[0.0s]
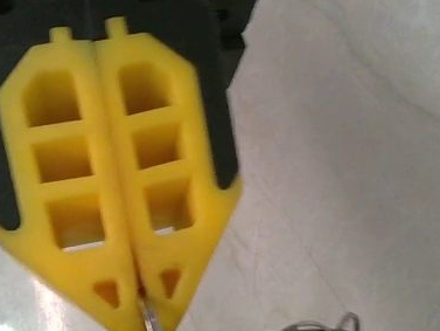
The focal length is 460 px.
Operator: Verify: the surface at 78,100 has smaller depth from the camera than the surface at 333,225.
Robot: yes
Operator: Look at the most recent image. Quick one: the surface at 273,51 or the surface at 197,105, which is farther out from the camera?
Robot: the surface at 273,51
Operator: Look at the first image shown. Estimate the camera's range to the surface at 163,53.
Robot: 0.090 m
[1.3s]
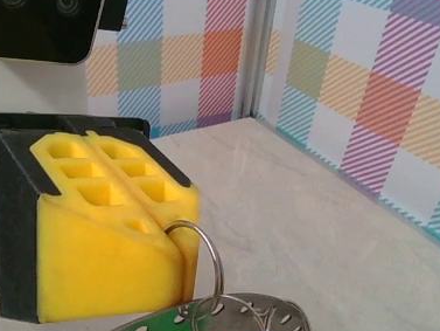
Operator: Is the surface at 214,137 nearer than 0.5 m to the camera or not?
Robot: no
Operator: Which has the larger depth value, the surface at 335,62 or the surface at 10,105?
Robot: the surface at 335,62
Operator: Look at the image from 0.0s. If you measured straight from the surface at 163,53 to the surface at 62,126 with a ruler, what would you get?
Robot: 0.024 m
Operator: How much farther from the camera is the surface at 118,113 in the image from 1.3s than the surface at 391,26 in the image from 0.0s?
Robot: 0.406 m
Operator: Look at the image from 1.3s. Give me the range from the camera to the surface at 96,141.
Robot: 0.143 m
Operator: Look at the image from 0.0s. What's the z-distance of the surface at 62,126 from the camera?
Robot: 0.083 m
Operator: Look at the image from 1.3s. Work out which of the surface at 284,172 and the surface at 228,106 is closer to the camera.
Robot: the surface at 284,172
